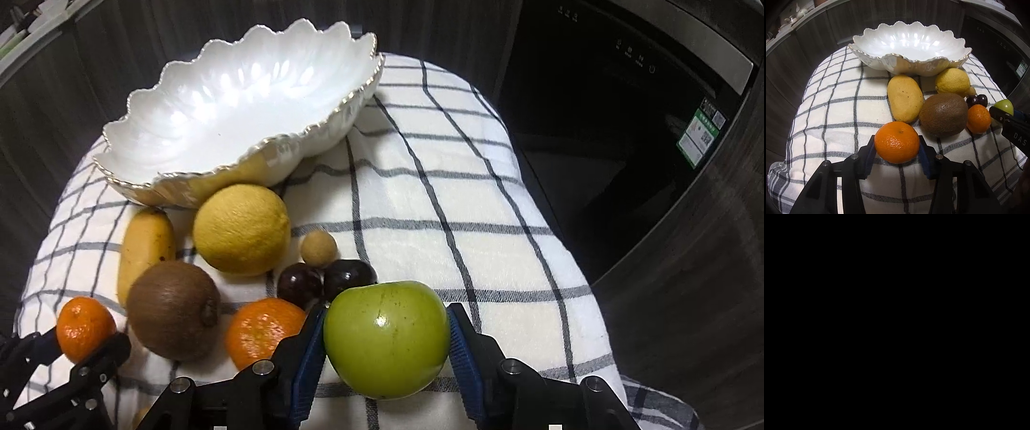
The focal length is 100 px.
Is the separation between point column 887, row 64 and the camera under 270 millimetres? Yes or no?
Yes.
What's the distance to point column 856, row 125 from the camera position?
144 millimetres.
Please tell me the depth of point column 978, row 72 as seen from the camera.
205 millimetres.
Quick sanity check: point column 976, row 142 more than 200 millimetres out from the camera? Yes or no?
No.
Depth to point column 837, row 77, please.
209 millimetres.
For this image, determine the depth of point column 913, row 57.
220 millimetres.
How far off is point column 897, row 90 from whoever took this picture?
135 millimetres.
